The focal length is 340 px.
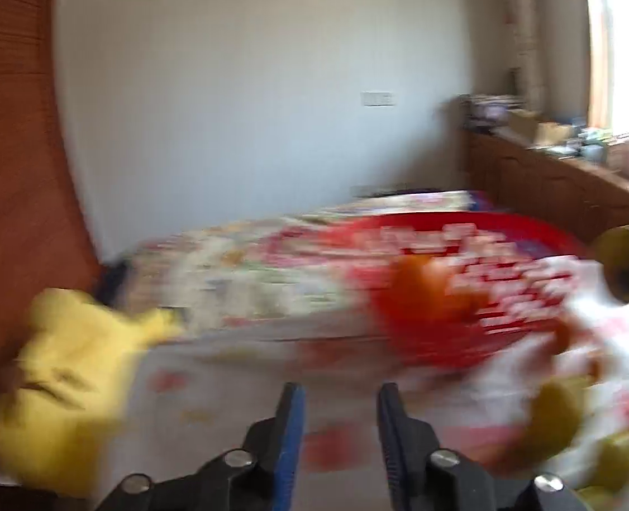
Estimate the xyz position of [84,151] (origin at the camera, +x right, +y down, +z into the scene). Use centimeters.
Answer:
(-139.4, -68.4, 167.6)

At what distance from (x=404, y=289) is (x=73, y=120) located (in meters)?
2.171

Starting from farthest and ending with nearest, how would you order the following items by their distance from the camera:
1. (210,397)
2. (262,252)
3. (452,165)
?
(452,165), (262,252), (210,397)

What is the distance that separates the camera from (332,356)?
329 mm

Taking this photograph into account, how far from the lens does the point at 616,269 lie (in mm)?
177

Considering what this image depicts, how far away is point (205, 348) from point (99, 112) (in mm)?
1950

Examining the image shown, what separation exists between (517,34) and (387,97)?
0.968 m

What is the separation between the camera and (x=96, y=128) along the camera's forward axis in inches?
64.60

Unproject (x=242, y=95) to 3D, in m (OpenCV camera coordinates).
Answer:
(-0.418, -0.920, 1.779)

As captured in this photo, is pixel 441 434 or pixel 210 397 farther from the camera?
pixel 210 397

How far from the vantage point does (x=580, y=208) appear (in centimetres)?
122.9

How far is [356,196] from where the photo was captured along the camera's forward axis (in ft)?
7.228

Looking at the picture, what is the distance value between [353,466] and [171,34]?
2.091 meters

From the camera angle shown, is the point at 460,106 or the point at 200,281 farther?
the point at 460,106

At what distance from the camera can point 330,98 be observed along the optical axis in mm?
1882

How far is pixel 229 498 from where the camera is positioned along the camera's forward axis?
0.192 feet

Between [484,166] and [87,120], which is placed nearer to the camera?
[87,120]

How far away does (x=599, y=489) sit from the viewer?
0.130 meters

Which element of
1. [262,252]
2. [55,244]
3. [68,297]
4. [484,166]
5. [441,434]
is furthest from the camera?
[484,166]

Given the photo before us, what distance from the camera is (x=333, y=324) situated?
0.373 meters

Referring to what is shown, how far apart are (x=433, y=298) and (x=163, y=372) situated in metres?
0.286

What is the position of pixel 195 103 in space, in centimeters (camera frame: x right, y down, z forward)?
(-67.9, -87.8, 173.9)

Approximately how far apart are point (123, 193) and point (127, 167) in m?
0.167
